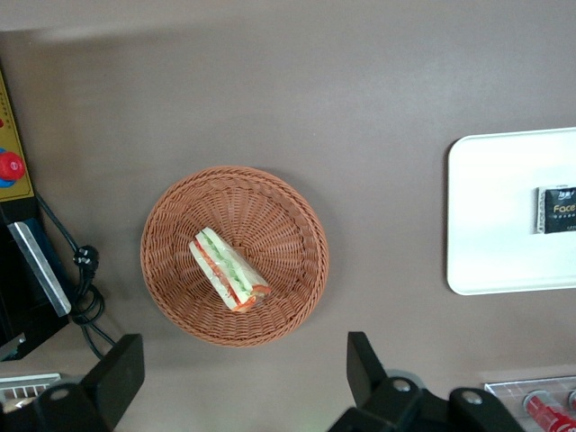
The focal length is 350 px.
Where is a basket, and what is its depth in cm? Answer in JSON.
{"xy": [289, 216], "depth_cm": 56.7}
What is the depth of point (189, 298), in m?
0.59
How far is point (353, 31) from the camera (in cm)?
52.4
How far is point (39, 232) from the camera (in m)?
0.57
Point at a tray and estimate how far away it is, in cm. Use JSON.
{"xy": [496, 216], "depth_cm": 57.4}
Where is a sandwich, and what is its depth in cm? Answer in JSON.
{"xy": [227, 269], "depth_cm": 50.6}
